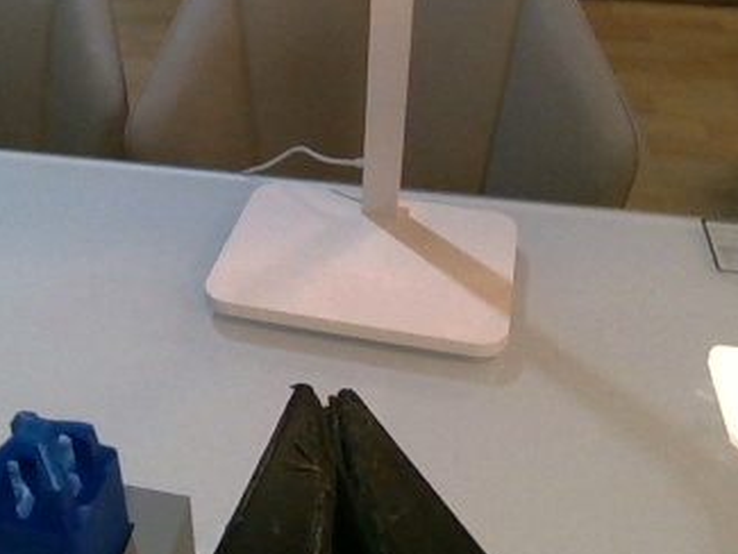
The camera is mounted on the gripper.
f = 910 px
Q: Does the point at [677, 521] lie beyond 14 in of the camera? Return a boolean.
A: true
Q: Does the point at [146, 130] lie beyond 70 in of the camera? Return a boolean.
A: false
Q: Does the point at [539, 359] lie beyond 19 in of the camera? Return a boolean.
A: true
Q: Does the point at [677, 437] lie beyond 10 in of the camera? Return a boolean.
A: true
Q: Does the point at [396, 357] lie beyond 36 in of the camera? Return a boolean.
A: false
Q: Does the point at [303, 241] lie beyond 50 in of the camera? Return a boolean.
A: false
